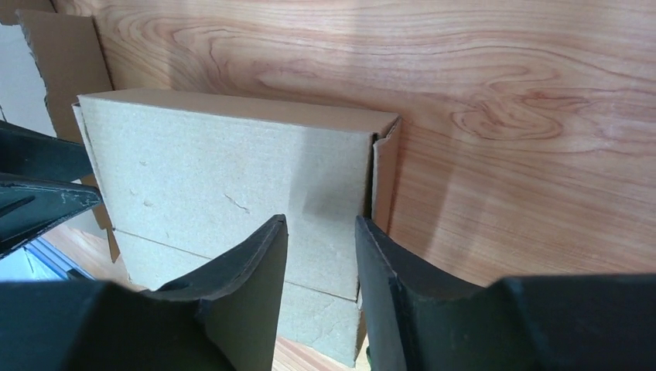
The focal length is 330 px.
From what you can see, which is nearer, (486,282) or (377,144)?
(377,144)

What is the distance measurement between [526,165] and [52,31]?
1.152ft

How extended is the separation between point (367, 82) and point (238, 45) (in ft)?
0.31

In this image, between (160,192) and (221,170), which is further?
(160,192)

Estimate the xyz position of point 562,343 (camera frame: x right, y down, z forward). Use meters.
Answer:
(0.022, 0.015, 0.030)

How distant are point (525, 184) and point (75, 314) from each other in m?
0.17

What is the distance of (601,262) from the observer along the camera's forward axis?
14.9 centimetres

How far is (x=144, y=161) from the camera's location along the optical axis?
18.7 centimetres

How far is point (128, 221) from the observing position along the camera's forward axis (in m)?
0.21

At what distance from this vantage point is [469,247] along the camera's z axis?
17.9cm

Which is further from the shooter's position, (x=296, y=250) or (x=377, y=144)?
(x=296, y=250)

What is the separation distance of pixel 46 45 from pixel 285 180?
25.3 centimetres

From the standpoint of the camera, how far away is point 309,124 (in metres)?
0.14

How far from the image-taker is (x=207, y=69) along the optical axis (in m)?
0.24

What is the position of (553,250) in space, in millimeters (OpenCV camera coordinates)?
(110, 32, 158)

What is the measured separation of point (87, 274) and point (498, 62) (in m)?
0.63

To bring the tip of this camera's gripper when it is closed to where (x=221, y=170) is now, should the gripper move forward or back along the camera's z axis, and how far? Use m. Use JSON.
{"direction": "forward", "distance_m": 0.019}

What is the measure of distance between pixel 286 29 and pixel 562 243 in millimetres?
183

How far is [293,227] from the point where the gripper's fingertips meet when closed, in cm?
1.8

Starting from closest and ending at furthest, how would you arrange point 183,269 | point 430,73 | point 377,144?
point 377,144 → point 430,73 → point 183,269

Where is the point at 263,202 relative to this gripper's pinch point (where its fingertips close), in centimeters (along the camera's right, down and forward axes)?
(-2.5, -0.8, 1.7)

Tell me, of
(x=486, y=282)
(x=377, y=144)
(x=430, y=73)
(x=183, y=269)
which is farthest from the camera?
(x=183, y=269)

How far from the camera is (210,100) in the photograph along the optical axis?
0.619ft

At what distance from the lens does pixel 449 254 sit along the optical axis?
0.19m

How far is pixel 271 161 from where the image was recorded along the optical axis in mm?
155

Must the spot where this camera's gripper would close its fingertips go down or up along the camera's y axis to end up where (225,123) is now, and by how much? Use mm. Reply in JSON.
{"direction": "up", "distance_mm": 46}

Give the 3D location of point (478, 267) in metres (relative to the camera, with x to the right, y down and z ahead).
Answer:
(0.084, 0.046, 0.181)
